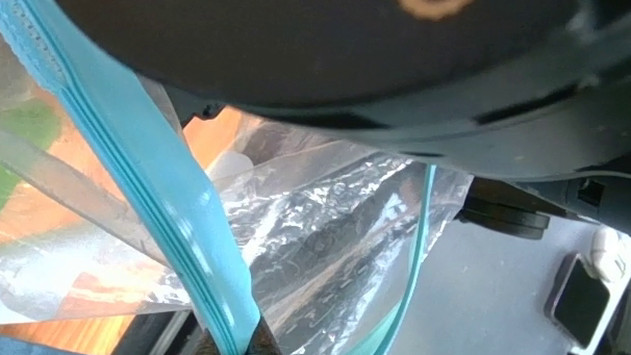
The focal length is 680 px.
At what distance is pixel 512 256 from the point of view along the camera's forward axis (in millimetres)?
633

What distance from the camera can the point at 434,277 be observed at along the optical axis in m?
0.55

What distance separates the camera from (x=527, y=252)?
2.138ft

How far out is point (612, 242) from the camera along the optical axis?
2.452ft

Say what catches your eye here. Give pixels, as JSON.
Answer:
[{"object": "light blue zip strip", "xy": [137, 143]}]

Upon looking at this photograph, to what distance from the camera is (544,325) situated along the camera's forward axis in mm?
720

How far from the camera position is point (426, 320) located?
549mm

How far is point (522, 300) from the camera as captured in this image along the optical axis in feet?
2.19

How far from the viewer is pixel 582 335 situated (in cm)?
77.1
